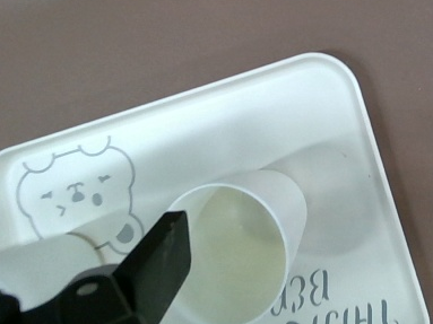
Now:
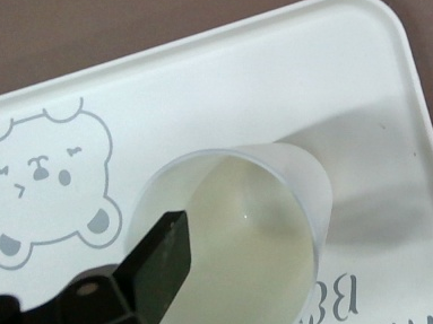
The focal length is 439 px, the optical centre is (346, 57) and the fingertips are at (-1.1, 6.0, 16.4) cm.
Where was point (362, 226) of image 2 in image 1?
[330, 232]
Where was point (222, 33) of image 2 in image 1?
[215, 86]
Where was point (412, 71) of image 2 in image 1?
[364, 115]
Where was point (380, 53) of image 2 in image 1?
[340, 99]
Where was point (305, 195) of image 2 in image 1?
[282, 210]
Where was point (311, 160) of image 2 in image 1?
[289, 183]
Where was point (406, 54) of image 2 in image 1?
[359, 102]
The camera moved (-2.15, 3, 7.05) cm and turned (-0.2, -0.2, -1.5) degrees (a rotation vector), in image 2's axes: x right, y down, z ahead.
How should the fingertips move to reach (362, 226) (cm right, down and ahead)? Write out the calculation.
Same point in image 1: (330, 232)
Lens distortion: small
Corrected for the turn = (330, 232) rotated by (0.2, 0.2, 1.5) degrees = (327, 230)
Parallax in x = 327 − 362 = -35 px
Pixels from centre = 327 − 346 = -19 px
Depth = (focal length × move right − pixels from centre × move ahead) / parallax = (439 × (-2.15) − (-19) × 7.05) / (-35) = (-943.85 − (-133.95)) / (-35) = -809.9 / (-35) = 23.1 cm
Right of the camera = (x − centre x) × depth / focal length = (362 − 346) × 23.1 / 439 = 0.8 cm
Down from the camera = (y − centre y) × depth / focal length = (226 − 57) × 23.1 / 439 = 8.9 cm
Offset = (right, down, depth) − fingertips = (0.8, 8.9, 23.1) − (-1.1, 6.0, 16.4) = (1.9, 2.9, 6.7) cm
Between the fingers? no
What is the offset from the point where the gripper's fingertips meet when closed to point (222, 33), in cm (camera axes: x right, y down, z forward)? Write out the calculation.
Same point in image 1: (215, 86)
Lens distortion: small
Corrected for the turn = (215, 86) rotated by (0.2, 0.2, 1.5) degrees = (216, 81)
Parallax in y = 81 − 33 = 48 px
Pixels from centre = 81 − 57 = 24 px
Depth = (focal length × move down − pixels from centre × move ahead) / parallax = (439 × 3 − 24 × 7.05) / 48 = (1317 − 169.2) / 48 = 1147.8 / 48 = 23.9 cm
Right of the camera = (x − centre x) × depth / focal length = (222 − 346) × 23.9 / 439 = -6.8 cm
Down from the camera = (y − centre y) × depth / focal length = (33 − 57) × 23.9 / 439 = -1.3 cm
Offset = (right, down, depth) − fingertips = (-6.8, -1.3, 23.9) − (-1.1, 6.0, 16.4) = (-5.7, -7.3, 7.5) cm
Between the fingers? no
